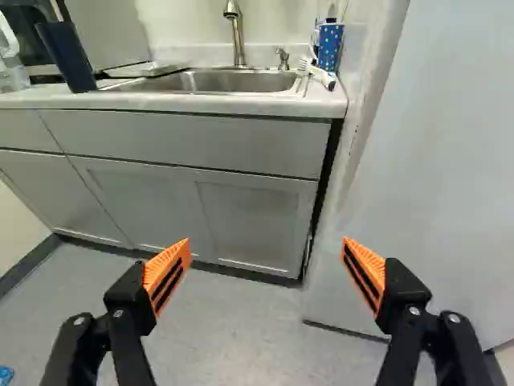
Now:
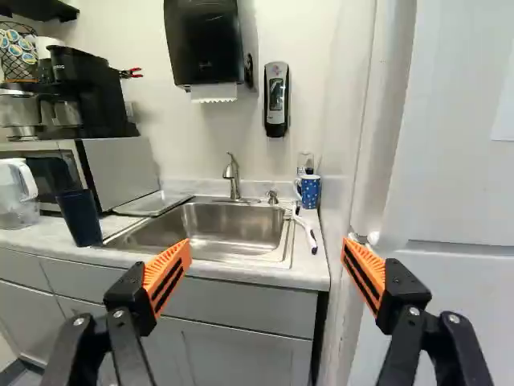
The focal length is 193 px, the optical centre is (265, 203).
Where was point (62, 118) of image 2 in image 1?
out of view
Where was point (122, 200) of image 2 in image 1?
[112, 64]
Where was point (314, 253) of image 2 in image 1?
[331, 89]
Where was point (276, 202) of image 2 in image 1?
[288, 67]
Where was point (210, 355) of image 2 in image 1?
[223, 203]
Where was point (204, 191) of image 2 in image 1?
[203, 61]
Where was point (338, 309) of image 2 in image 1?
[356, 106]
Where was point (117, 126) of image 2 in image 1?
out of view
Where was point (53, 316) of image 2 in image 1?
[72, 182]
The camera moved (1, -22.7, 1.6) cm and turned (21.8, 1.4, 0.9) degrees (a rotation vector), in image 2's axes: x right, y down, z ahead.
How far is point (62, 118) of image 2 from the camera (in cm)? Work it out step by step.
In image 1: out of view, so can't triangulate
Depth ≈ 80.7 cm
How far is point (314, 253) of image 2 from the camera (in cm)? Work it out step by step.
In image 1: (331, 89)
Lens distortion: small
Without the rotation = (331, 89) rotated by (-21.8, -1.4, -0.9) degrees = (317, 173)
Parallax in y = 173 - 253 = -80 px
Pixels from centre = 173 - 203 = -30 px
Depth = (focal length * move down - pixels from centre * move ahead) / parallax = (193 * (-22.7) - (-30) * 1.6) / (-80) = (-4381.1 - (-48)) / (-80) = -4333.1 / (-80) = 54.2 cm
